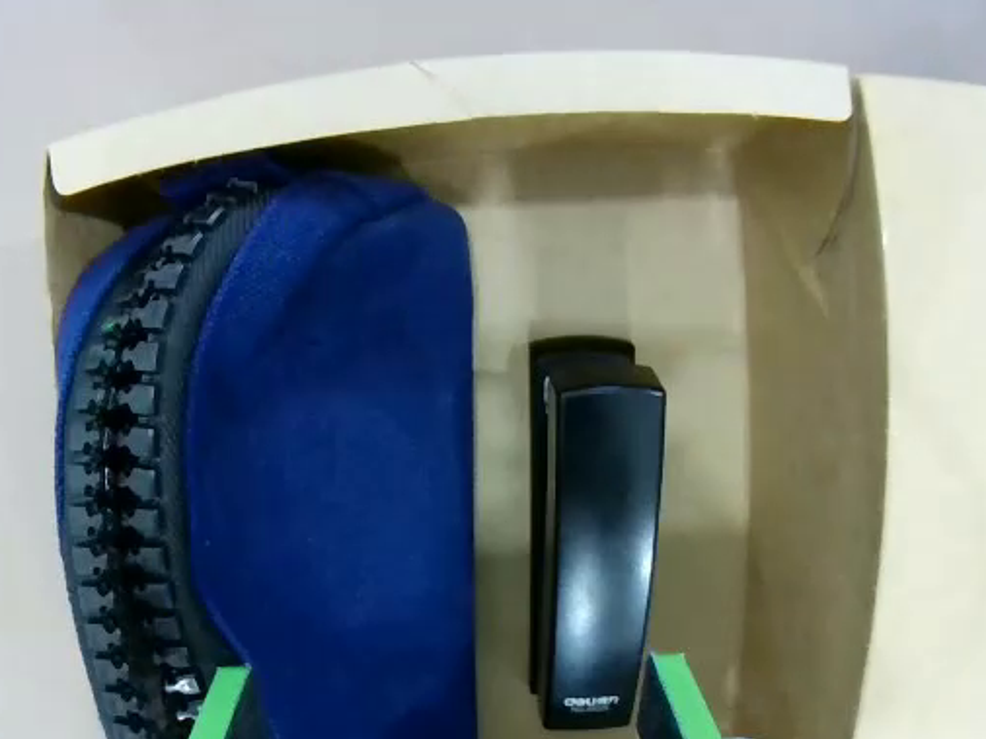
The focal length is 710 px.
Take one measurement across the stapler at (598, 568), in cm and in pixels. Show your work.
Actual size ~ 12.3 cm
Edges: (598, 338), (598, 728)
Size in pixels = 728 - 338 = 390 px
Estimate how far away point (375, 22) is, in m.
0.20
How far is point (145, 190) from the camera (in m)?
0.15
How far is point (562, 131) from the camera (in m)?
0.15
